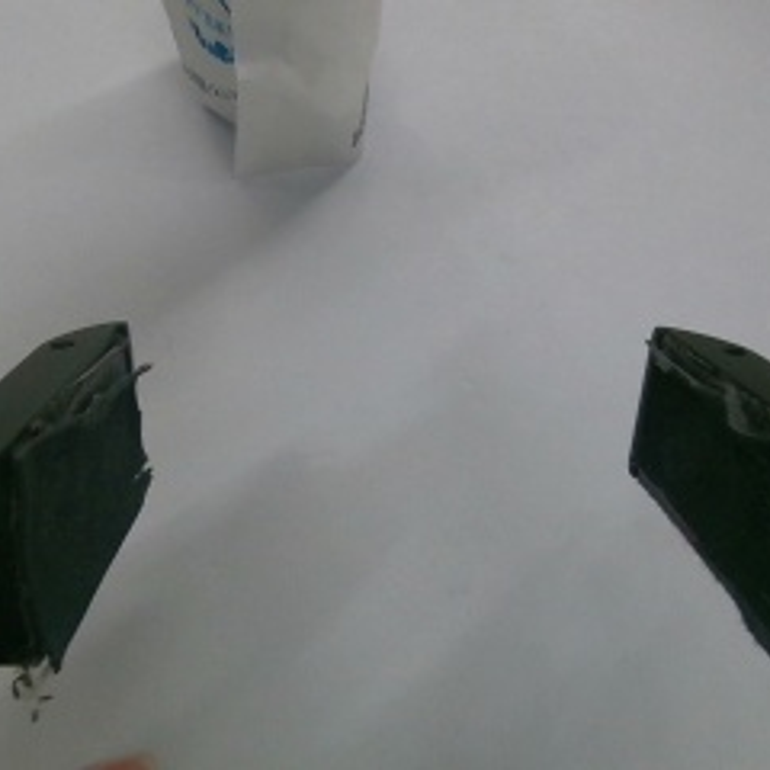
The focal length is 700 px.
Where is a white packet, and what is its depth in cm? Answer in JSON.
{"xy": [280, 62], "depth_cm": 14.2}
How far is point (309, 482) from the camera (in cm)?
13.6
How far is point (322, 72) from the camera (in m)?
0.149
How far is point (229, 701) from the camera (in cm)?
11.5
